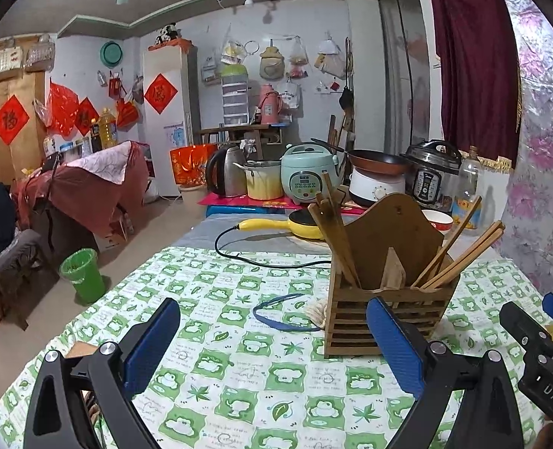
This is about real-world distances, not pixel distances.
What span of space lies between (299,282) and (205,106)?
244.7 centimetres

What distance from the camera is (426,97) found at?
5.691 ft

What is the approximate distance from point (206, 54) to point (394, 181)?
2389mm

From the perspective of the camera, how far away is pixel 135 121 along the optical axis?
2.267m

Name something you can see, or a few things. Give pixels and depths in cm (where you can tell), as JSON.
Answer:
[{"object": "pale cloth", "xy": [317, 311], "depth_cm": 31.7}, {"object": "green-and-white tablecloth", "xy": [258, 385], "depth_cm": 21.9}, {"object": "blue band", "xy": [277, 313]}, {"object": "slatted wooden utensil holder", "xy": [352, 297], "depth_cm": 21.5}]

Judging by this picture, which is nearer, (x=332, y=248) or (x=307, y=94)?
(x=332, y=248)

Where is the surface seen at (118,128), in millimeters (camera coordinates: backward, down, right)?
(-2126, -1174, -1878)

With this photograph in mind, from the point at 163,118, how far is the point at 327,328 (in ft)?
8.142

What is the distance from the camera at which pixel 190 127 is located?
2.127 metres

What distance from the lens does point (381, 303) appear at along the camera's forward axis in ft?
0.315

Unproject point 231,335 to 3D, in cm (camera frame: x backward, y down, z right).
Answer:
(-29.4, 15.4, -6.2)

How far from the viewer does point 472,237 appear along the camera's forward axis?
1.843 ft

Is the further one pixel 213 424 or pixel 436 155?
pixel 436 155

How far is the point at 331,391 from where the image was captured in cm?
20.8

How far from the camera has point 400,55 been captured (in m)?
1.585

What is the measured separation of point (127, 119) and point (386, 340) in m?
3.047

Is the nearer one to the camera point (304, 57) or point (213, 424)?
point (213, 424)

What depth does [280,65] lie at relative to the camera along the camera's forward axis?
192.2 cm
